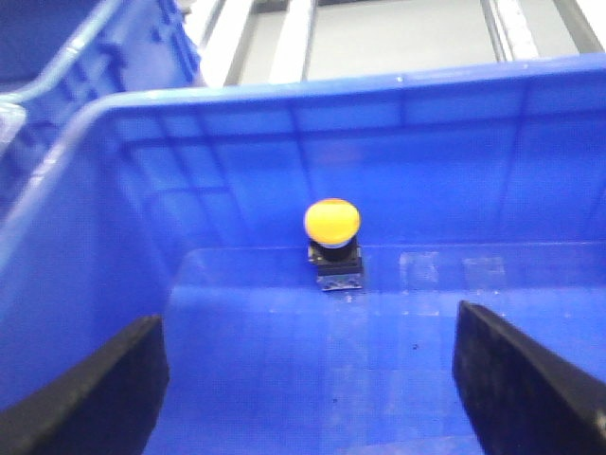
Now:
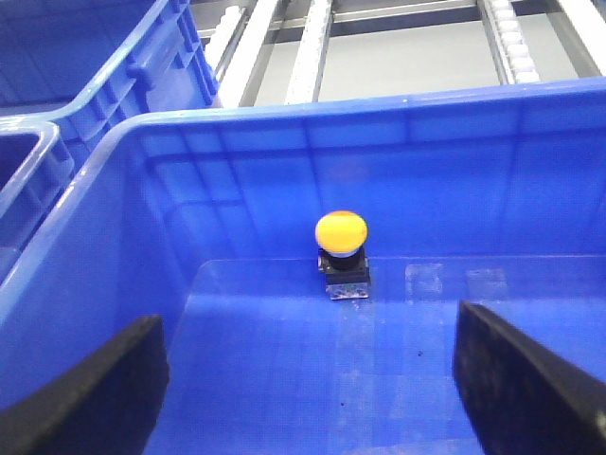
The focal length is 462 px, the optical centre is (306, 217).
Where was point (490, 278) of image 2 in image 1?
[488, 266]
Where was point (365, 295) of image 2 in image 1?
[359, 286]
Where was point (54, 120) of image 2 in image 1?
[22, 103]
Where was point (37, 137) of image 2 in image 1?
[2, 122]
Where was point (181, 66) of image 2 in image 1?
[159, 41]
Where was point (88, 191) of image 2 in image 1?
[57, 183]
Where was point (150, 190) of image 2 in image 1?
[126, 177]
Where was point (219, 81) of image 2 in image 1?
[201, 56]
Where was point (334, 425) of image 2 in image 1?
[327, 422]
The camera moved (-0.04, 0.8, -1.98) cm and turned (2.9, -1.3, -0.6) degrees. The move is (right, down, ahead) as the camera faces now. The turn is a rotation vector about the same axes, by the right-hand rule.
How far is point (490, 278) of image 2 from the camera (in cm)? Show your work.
Match in image 1: (488, 266)
Lens distortion: small
Corrected for the turn = (488, 266) rotated by (-2.9, 1.3, 0.6) degrees = (501, 292)
Shift in y = 292 - 278 = 14 px
Pixels from centre = 292 - 217 = 75 px
Depth = (focal length × move down - pixels from centre × move ahead) / shift = (462 × 0.8 - 75 × (-1.98)) / 14 = (369.6 - (-148.5)) / 14 = 518.1 / 14 = 37.0 cm
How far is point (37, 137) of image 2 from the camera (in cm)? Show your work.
Match in image 1: (2, 122)
Lens distortion: small
Corrected for the turn = (2, 122) rotated by (-2.9, 1.3, 0.6) degrees = (20, 144)
Shift in x = 20 - 37 = -17 px
Pixels from centre = 20 - 306 = -286 px
Depth = (focal length × move right - pixels from centre × move ahead) / shift = (462 × (-0.04) - (-286) × (-1.98)) / (-17) = (-18.48 - 566.28) / (-17) = -584.76 / (-17) = 34.4 cm
